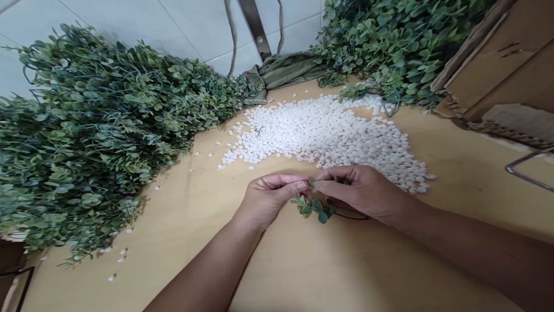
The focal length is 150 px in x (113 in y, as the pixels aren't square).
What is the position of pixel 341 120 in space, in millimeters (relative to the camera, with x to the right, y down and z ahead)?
(122, -89, 297)

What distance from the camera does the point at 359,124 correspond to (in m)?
0.28

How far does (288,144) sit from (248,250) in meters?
0.22

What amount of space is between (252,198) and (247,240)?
0.205 ft

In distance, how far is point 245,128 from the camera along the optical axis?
36.5cm

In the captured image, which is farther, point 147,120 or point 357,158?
point 147,120

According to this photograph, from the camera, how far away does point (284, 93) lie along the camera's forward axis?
1.375 ft

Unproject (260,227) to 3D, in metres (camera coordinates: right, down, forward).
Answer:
(-0.020, 0.114, 0.175)

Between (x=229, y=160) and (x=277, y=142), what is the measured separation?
0.11 metres

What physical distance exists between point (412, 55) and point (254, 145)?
33.2 cm

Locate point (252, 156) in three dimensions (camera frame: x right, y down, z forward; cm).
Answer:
(-4.9, 0.2, 30.1)

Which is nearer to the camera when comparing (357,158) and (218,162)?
(357,158)

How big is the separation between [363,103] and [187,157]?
430 millimetres

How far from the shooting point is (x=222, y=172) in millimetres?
303

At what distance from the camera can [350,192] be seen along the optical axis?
14.5 centimetres

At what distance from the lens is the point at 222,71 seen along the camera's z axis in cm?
42.7

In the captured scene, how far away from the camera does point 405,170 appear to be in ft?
0.69

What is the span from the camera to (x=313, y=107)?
0.33 meters

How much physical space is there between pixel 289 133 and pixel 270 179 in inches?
5.96

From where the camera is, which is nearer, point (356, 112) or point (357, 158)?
point (357, 158)

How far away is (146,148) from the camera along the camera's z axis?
357 millimetres
